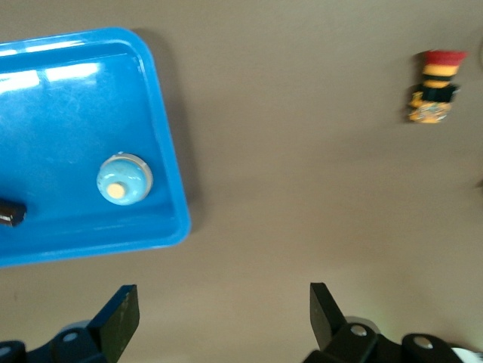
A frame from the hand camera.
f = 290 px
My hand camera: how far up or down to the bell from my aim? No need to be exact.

Move 42 mm up.

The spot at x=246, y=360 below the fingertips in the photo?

Yes.

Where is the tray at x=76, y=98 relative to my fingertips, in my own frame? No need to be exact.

Estimate: 184 mm left, 137 mm up and 197 mm forward.

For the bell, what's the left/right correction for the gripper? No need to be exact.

Probably 128 mm left.

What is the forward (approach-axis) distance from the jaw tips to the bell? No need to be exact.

Around 187 mm to go.

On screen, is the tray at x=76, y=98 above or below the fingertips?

The tray at x=76, y=98 appears above the fingertips in the image.

